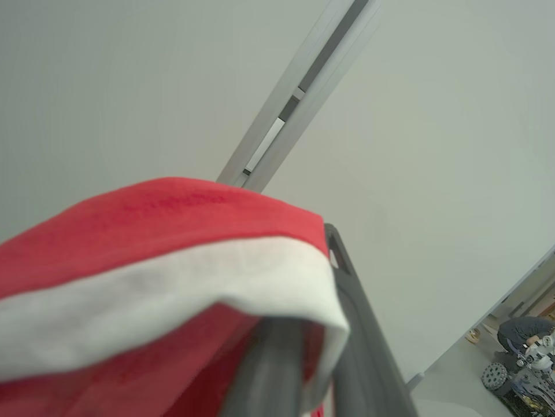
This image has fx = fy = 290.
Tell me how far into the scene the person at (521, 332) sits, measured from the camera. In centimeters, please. It's roughly 202.0 cm from the lens.
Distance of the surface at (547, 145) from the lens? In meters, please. I'd say 0.637 m.
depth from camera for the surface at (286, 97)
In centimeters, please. Close to 49.8 cm.
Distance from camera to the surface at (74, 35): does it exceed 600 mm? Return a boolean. false
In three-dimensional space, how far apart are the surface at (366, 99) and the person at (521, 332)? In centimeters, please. I get 261.1 cm.
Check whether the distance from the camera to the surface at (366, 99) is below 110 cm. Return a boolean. true
